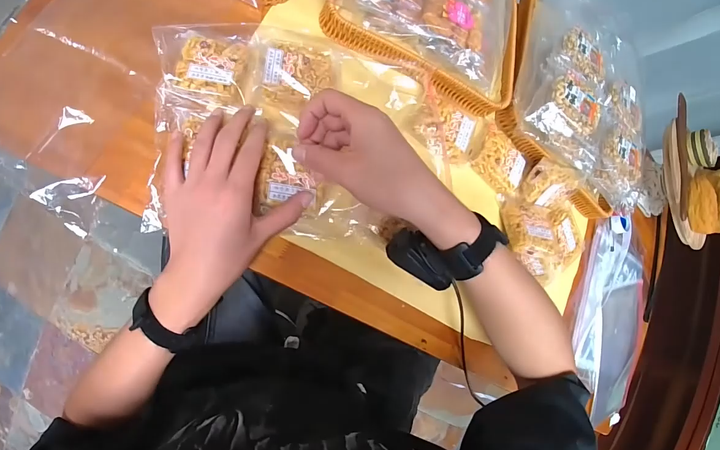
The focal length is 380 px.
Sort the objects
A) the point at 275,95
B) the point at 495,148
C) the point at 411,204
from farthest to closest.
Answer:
the point at 495,148, the point at 275,95, the point at 411,204

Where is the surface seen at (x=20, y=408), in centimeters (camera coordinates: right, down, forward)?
(-104.9, 55.5, 71.5)

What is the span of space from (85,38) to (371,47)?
1.084 feet

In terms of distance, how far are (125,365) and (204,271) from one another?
12.4 cm

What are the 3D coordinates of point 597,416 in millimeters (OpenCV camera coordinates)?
(452, 313, 521)

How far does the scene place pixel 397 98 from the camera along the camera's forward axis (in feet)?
1.375

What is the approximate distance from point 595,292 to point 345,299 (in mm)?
445

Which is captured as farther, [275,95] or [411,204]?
[275,95]

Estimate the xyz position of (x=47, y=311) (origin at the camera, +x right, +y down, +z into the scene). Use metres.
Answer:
(-0.908, 0.230, 0.807)

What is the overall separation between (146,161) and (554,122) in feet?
1.453

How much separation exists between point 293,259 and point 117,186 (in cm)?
19.1

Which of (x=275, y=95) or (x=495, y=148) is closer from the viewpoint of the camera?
(x=275, y=95)

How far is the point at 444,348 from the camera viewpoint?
0.425 metres

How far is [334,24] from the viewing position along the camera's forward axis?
14.91 inches

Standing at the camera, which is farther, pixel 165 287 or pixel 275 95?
pixel 275 95

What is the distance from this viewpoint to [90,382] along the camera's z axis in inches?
10.85

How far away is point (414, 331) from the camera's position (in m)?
0.408

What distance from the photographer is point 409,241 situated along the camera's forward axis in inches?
13.29

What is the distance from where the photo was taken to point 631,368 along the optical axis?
1.879 ft

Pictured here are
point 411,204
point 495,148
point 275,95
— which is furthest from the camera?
point 495,148

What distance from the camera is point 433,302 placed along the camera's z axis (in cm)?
42.1

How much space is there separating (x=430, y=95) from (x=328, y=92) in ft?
0.511

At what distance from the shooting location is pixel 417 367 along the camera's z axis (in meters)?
0.581
